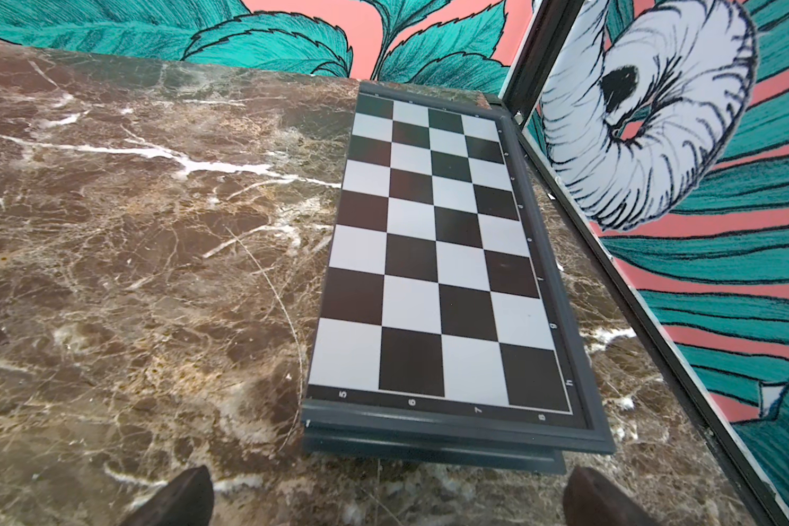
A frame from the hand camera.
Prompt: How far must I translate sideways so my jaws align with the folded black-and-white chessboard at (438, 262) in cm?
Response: 2.9 centimetres right

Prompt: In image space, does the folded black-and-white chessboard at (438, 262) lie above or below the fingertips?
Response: above

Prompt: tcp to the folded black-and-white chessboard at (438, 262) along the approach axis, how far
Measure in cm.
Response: 10.9 centimetres

